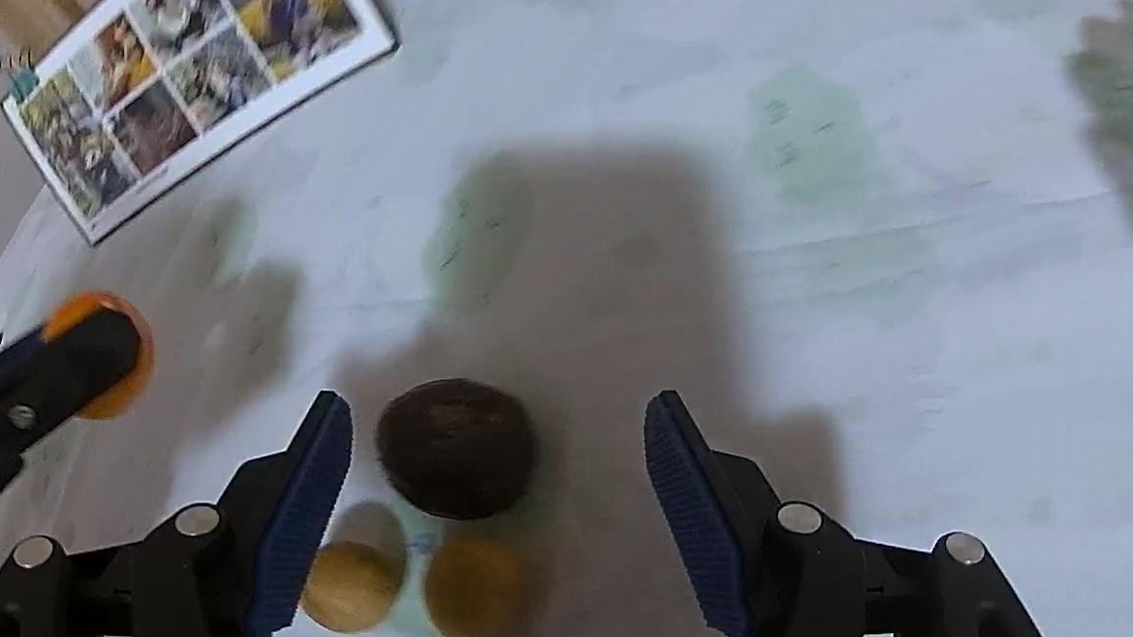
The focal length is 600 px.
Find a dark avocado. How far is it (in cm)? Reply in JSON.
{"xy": [454, 450], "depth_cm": 13.3}
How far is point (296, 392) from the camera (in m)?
0.208
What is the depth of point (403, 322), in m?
0.207
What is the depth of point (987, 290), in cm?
12.0
